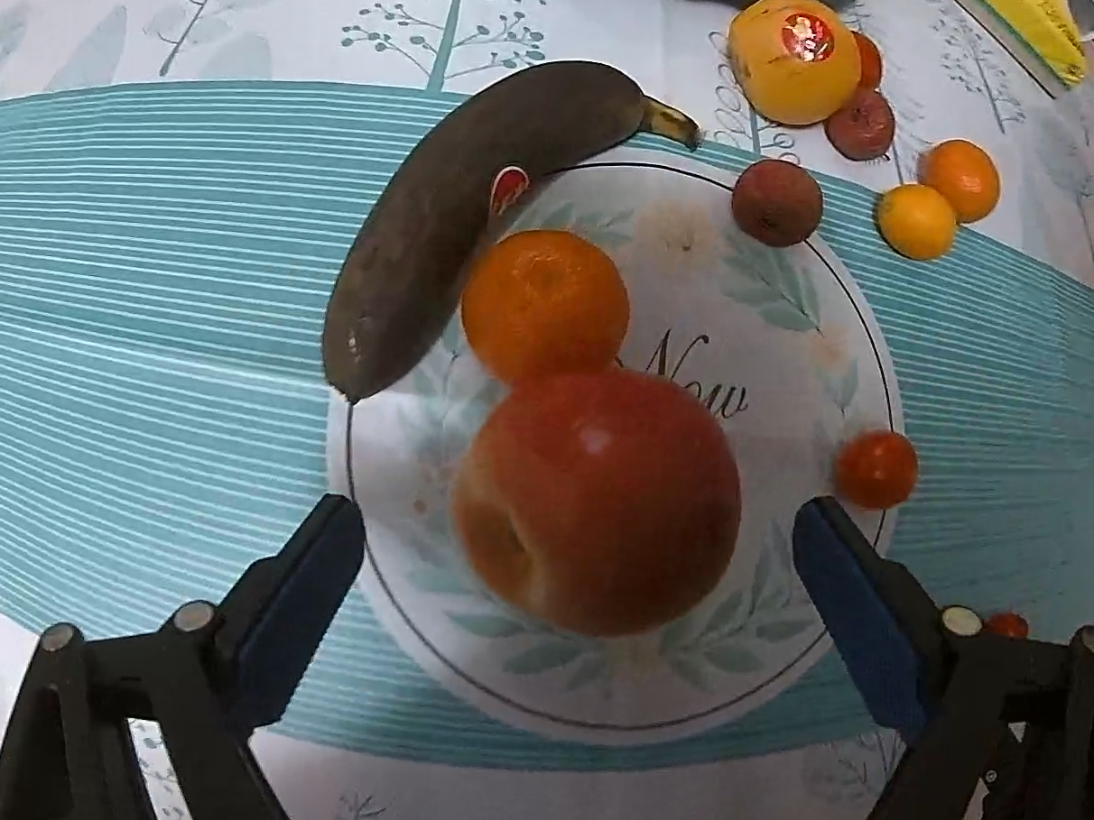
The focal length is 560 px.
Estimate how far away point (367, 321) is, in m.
0.14
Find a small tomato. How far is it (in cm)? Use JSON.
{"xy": [875, 467], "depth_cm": 16.3}
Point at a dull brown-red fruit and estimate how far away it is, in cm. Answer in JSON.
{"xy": [777, 201], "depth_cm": 17.3}
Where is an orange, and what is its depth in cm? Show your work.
Location: (545, 301)
Opposite edges: (461, 316), (627, 291)
Size in the image = √((627 − 461)² + (316 − 291)²) = 168 px
True size ≈ 4.5 cm
Distance from the camera = focal length × true size ÷ size in the image = 560 × 4.5 ÷ 168 = 15.0 cm
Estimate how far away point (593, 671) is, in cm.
15.3
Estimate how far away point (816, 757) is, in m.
0.16
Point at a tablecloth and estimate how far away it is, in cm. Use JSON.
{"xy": [114, 281], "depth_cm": 15.0}
